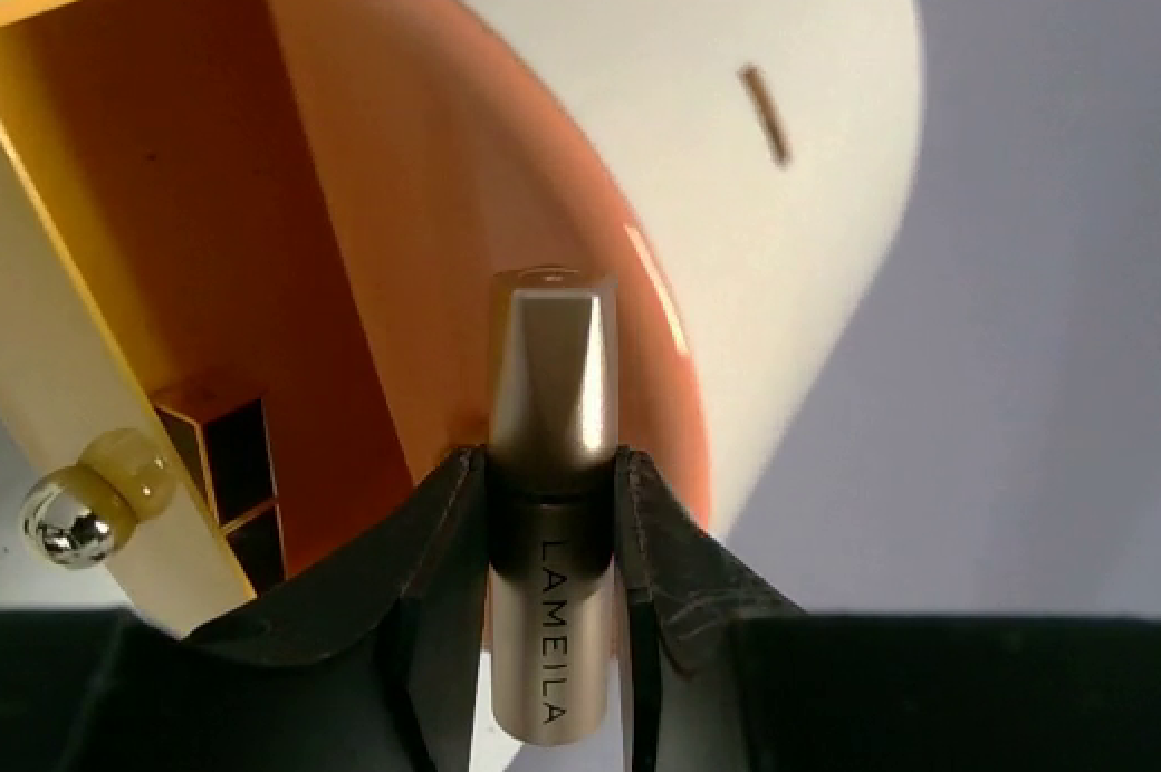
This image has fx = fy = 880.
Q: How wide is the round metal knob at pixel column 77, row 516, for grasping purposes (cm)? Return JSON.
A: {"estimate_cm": 2.1}
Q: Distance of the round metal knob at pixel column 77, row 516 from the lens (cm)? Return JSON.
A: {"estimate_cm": 18.7}
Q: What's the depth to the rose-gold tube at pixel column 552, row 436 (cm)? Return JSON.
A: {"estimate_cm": 13.2}
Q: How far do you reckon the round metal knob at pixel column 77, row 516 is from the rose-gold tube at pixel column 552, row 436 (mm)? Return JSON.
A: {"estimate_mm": 120}
